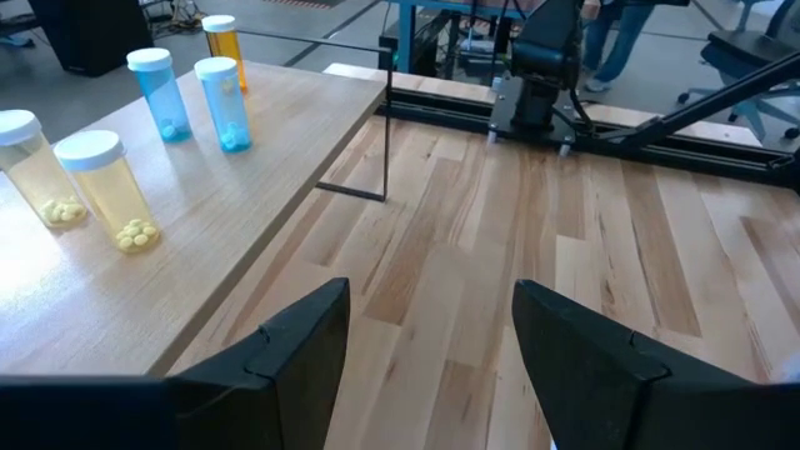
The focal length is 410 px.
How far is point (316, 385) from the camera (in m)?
0.08
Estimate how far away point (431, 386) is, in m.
0.32
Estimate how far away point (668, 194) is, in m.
0.53
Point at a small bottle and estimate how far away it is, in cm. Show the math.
Position in the image: (90, 154)
Edge pixels: (78, 133), (149, 246)
Span in the image = √((149 - 78)² + (246 - 133)²) = 133 px
True span ≈ 6.5 cm
Depth = focal length · true span / span in the image = 410 · 6.5 / 133 = 20.0 cm
